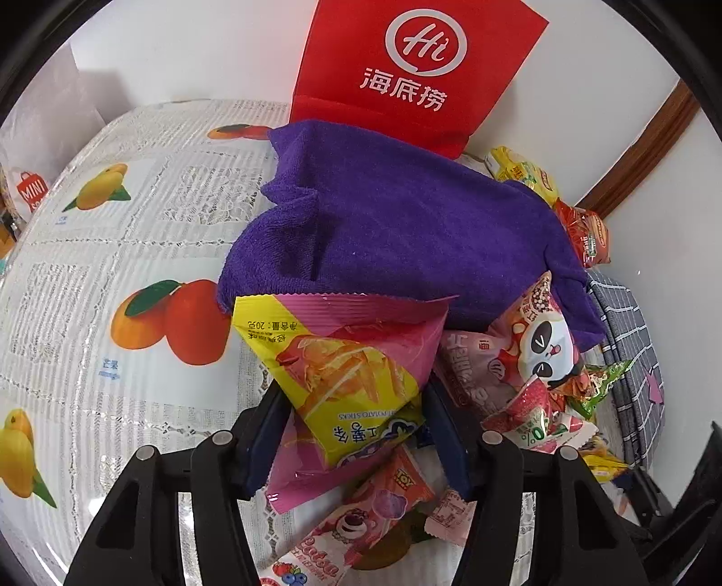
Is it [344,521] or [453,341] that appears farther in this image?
[453,341]

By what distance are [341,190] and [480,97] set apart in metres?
0.210

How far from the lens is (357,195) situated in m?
0.227

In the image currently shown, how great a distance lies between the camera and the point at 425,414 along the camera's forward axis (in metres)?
0.101

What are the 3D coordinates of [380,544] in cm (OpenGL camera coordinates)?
(1.3, -12.3, -10.8)

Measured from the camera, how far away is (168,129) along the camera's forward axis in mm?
219

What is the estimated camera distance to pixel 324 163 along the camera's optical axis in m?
0.221

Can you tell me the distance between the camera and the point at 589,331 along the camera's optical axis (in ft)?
0.713

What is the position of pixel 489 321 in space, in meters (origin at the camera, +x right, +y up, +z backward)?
(0.085, -0.006, -0.162)

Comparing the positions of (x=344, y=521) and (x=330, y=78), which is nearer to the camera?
(x=344, y=521)

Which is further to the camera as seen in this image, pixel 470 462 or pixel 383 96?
pixel 383 96

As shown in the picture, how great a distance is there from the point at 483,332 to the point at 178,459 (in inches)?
6.72

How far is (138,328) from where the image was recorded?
0.125 meters

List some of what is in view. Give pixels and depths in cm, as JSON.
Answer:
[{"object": "purple towel", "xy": [406, 230], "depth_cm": 22.4}]

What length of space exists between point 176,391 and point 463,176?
332 mm

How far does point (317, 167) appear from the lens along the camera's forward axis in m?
0.214

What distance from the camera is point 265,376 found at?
0.139m

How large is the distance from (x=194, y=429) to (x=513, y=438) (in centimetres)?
16.2
